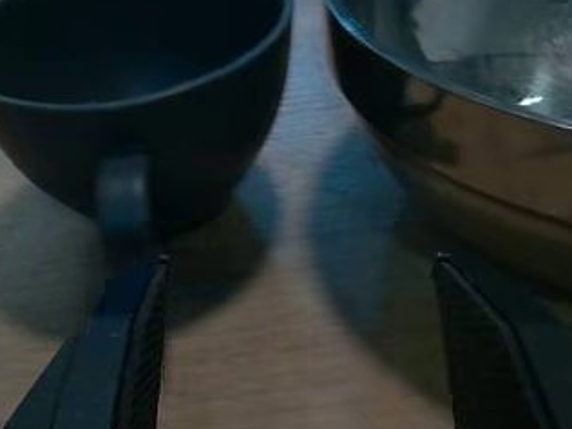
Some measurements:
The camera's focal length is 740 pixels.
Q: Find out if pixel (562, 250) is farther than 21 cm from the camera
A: no
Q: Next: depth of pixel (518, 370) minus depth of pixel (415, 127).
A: -8.8 cm
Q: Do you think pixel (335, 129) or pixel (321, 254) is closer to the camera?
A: pixel (321, 254)
